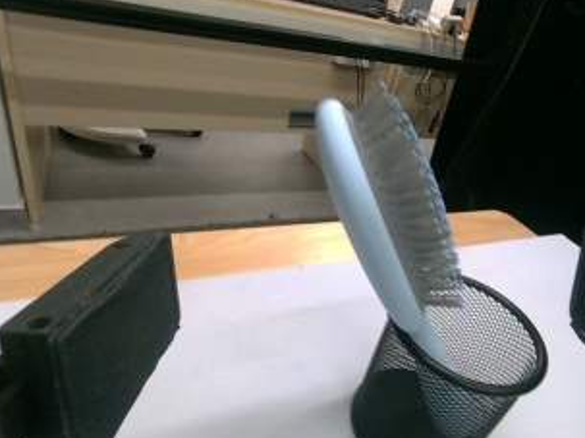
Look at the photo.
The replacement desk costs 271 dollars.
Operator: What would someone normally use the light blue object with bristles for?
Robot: Brushing hair
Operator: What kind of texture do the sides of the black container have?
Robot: A mesh of small holes
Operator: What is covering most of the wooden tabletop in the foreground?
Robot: A plain white sheet
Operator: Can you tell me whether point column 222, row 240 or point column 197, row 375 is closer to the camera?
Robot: point column 197, row 375
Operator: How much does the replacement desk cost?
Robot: 271 dollars
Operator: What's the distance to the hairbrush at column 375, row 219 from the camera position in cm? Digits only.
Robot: 15.4
